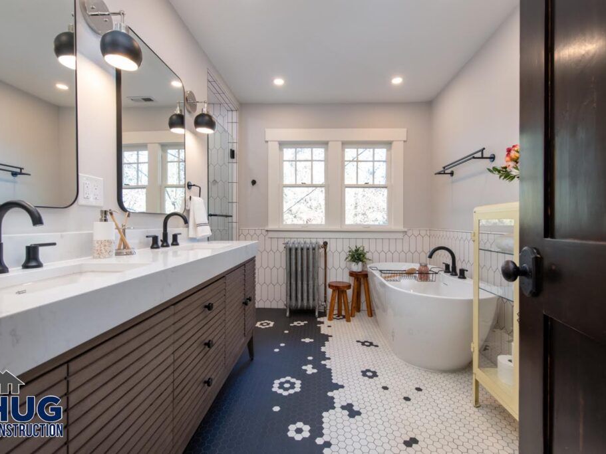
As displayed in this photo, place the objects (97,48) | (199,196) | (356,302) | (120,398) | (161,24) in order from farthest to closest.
(356,302), (199,196), (161,24), (97,48), (120,398)

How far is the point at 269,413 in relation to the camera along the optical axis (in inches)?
57.6

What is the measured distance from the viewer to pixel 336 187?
3.26 meters

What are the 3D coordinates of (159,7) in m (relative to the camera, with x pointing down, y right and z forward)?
(-1.41, -0.92, 1.67)

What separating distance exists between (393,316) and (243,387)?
123cm

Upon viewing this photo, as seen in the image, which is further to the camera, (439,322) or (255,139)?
(255,139)

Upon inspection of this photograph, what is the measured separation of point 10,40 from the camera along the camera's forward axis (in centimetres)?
88

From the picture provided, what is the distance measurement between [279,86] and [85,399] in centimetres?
299

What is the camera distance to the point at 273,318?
2.91 meters

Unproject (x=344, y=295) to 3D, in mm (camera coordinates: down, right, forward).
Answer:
(746, 450, 2837)

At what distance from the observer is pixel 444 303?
1.76 metres

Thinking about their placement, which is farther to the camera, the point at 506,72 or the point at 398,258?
the point at 398,258

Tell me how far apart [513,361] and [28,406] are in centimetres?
181

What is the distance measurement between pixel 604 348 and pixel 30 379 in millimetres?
1015

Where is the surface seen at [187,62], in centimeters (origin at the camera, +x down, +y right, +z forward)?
(-128, -90, 204)

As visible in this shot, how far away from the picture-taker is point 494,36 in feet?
6.64

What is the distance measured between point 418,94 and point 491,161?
1.40 meters

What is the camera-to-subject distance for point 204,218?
2064 millimetres

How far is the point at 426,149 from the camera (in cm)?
323

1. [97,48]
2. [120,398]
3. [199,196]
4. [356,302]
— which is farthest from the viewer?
[356,302]

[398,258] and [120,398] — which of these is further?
[398,258]

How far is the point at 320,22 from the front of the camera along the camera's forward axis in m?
1.95

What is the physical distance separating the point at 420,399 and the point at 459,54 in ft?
9.07
